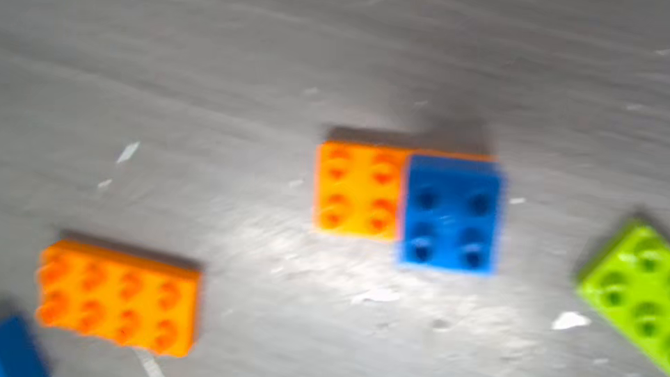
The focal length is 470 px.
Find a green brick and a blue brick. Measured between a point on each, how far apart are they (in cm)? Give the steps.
Green brick: at (640, 284), depth ~ 16.2 cm
Blue brick: at (454, 188), depth ~ 14.3 cm
Difference in the image plane ~ 7.5 cm
Depth difference = 16.2 - 14.3 = 1.9 cm
Straight-line distance = sqrt(difference in the image plane**2 + depth difference**2) = sqrt(7.5**2 + 1.9**2) = 7.7 cm
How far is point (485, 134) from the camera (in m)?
0.169
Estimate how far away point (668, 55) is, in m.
0.157
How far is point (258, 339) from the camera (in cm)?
19.5
